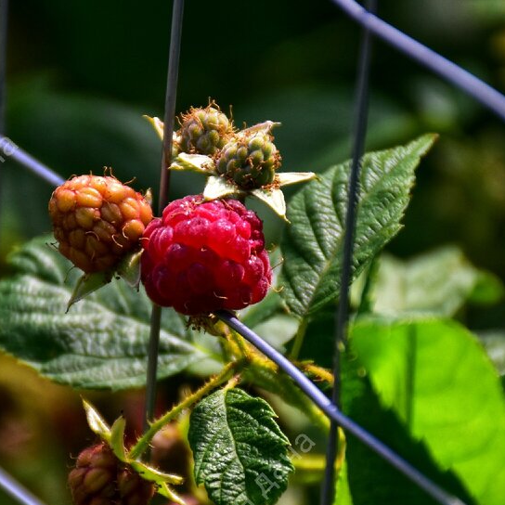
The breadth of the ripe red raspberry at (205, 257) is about 0.7 inches.
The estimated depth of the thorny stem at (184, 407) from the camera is 11.2 inches.
